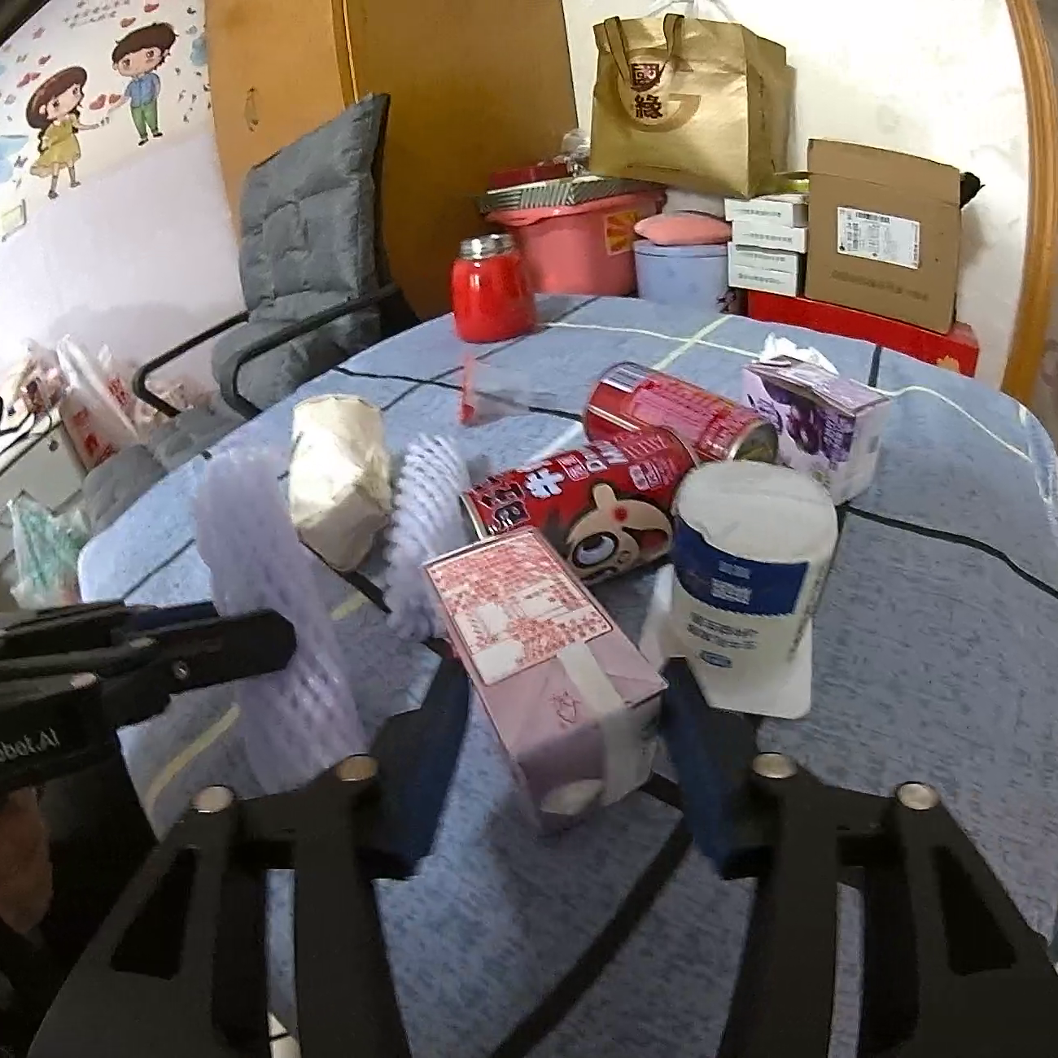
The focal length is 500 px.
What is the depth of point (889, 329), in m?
0.578
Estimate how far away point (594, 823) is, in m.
0.125
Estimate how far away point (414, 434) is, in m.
0.315
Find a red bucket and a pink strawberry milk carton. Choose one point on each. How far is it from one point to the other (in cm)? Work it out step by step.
Red bucket: at (572, 237), depth ~ 73.3 cm
Pink strawberry milk carton: at (556, 652), depth ~ 11.1 cm
Offset across the image ~ 54.9 cm
Depth offset = 73.3 - 11.1 = 62.2 cm
Distance = sqrt(offset across the image**2 + depth offset**2) = sqrt(54.9**2 + 62.2**2) = 83.0 cm
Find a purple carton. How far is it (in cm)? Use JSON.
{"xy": [816, 424], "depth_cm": 20.7}
